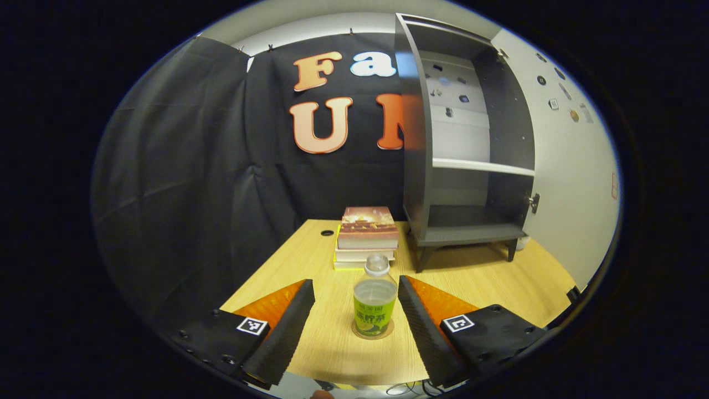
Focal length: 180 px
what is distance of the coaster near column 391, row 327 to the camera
0.263 m.
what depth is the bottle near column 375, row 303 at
0.198 m.
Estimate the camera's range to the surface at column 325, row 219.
0.887 m.
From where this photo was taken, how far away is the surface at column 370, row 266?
0.211 m.
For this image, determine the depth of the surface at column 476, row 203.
0.582 m.
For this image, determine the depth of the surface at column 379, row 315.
0.205 m.
